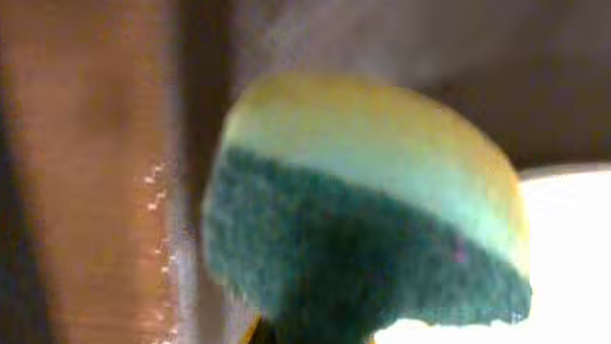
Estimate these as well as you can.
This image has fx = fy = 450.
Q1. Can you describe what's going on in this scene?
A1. A two-layered sponge, pale yellow above and dark green below, fills the middle of the view close to the camera. Behind it are a brownish-orange strip on the left, a dull grey-brown area at the top, and a bright white shape on the right. Something dark with a hint of yellow pokes in at the bottom edge.

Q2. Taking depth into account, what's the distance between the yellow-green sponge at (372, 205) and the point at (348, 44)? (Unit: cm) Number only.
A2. 6.9

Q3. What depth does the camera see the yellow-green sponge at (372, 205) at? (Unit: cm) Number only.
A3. 6.8

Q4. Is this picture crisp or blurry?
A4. Quite blurry and pixelated.

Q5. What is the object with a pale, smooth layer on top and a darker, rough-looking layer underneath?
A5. It looks like a kitchen scrubbing sponge.

